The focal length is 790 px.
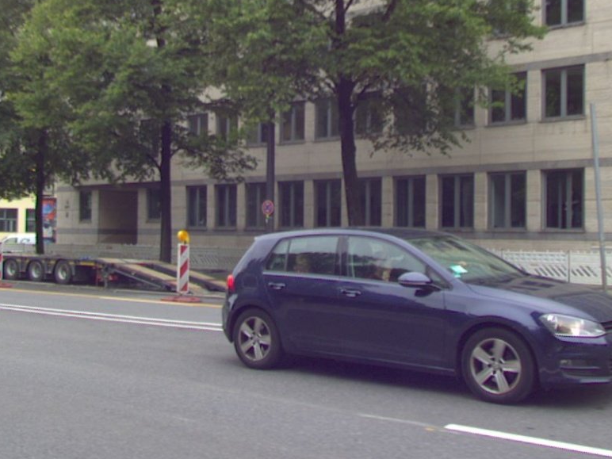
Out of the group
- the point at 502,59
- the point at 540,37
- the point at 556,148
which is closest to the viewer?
the point at 502,59

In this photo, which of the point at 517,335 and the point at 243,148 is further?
the point at 243,148

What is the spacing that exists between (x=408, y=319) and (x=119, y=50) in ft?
60.1

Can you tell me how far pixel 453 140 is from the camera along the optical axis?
24910mm

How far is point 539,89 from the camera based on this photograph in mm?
26774

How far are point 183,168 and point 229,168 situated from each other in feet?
10.4

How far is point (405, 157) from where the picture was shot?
29955 millimetres

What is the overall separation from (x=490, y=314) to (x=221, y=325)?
2.80m

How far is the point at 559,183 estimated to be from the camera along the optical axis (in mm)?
32043

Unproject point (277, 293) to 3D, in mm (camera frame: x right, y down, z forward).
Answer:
(-279, 613, 7792)

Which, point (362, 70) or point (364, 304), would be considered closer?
point (364, 304)

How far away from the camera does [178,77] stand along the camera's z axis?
24.8 m

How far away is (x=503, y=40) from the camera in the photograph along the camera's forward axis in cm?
2757

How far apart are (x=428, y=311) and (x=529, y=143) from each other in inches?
835

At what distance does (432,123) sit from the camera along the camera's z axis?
2499 centimetres

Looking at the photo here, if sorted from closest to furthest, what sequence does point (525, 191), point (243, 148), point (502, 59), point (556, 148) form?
point (502, 59)
point (556, 148)
point (525, 191)
point (243, 148)

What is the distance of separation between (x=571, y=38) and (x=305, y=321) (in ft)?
70.3

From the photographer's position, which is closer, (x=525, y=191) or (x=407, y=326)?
(x=407, y=326)

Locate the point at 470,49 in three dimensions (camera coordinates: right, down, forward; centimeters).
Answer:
(484, -516, 2345)

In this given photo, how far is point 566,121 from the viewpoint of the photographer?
85.9 feet

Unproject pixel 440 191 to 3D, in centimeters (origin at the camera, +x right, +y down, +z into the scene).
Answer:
(492, -137, 2923)

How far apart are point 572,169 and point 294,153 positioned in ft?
38.6

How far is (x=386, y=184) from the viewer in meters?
30.5
